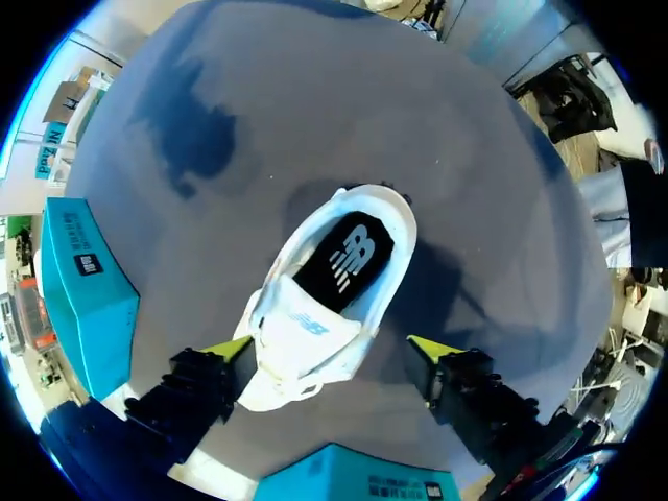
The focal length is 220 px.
Question: Suppose the fingers open to 21 cm. Is the white shoe narrow enough to slip between them?
[A] Yes [B] No
Answer: [A] Yes

Question: what move in the camera's directions, left/right, up/down and forward/back, gets the black insole @ 351,256 to where the white shoe @ 316,312 is?
[A] 3 cm to the right, 4 cm down, 6 cm back [B] 3 cm to the left, 4 cm down, 6 cm back [C] 3 cm to the right, 4 cm up, 6 cm back [D] 3 cm to the left, 4 cm up, 6 cm back
Answer: [B] 3 cm to the left, 4 cm down, 6 cm back

